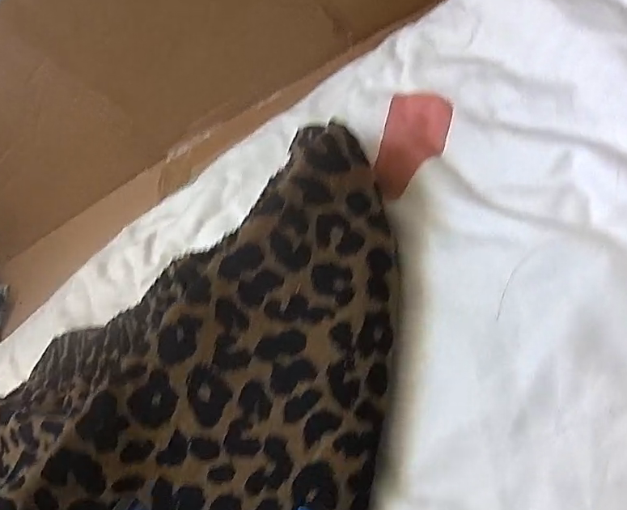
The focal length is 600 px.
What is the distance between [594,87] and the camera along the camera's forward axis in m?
0.280

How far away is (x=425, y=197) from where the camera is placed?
0.316 meters

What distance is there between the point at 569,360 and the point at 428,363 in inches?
2.59

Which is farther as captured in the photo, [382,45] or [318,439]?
[382,45]

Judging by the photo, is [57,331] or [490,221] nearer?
[490,221]

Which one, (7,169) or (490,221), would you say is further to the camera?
(7,169)

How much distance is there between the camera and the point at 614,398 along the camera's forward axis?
20.5 cm

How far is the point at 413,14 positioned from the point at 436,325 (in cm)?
26.5

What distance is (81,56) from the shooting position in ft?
1.551

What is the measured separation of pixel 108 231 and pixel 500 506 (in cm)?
47.0

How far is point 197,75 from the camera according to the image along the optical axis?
0.491 m

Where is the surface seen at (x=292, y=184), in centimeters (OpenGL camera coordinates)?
(-1.1, 3.9, -33.3)

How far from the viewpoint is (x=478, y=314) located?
0.858 feet

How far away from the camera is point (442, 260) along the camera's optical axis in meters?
0.289

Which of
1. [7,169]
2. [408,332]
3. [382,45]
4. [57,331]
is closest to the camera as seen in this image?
[408,332]

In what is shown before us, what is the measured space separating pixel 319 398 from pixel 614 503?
135 mm

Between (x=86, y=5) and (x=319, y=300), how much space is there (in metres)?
0.321

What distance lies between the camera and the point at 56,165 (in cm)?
58.3

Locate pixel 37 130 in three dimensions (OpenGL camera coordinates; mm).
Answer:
(-266, 133, -544)

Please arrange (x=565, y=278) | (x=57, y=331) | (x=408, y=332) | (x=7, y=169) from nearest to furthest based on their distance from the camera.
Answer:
(x=565, y=278), (x=408, y=332), (x=57, y=331), (x=7, y=169)

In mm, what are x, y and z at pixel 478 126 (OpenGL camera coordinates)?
(91, 72, -318)

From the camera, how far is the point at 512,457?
0.708ft

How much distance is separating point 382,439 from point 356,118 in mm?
212
